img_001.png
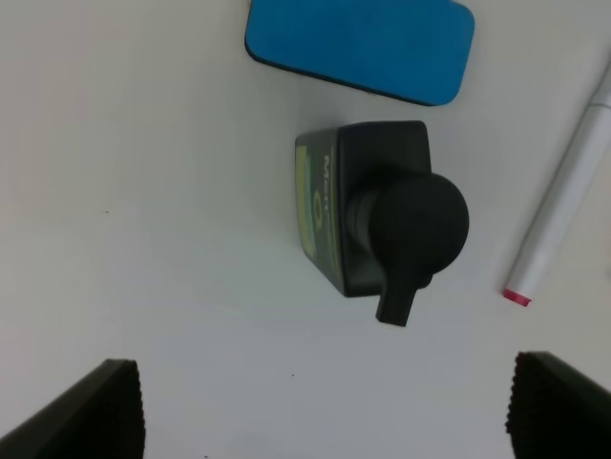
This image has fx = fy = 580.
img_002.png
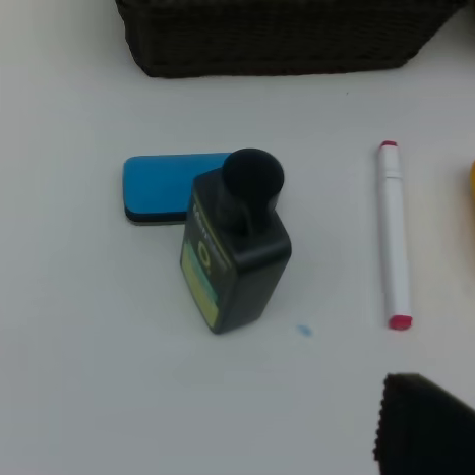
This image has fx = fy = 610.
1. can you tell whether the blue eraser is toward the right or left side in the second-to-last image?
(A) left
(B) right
(B) right
